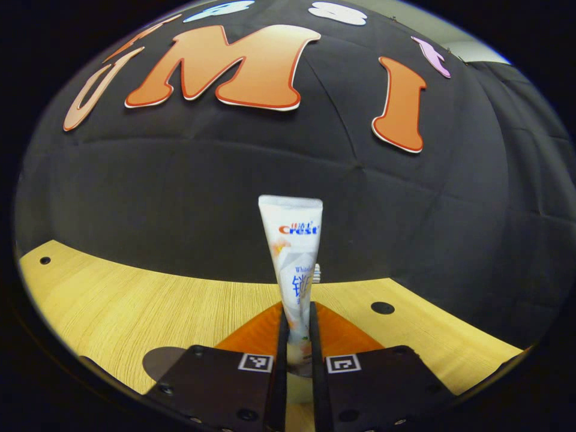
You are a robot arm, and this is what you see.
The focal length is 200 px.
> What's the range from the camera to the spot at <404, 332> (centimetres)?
Around 24.4 centimetres.
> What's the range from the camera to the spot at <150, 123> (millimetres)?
Close to 260 millimetres.
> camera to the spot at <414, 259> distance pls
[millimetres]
It's about 492 millimetres away.
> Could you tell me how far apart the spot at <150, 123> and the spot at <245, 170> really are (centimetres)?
Roughly 23.4 centimetres.
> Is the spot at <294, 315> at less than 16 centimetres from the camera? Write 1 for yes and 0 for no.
1
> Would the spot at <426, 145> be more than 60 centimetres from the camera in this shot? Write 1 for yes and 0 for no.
0
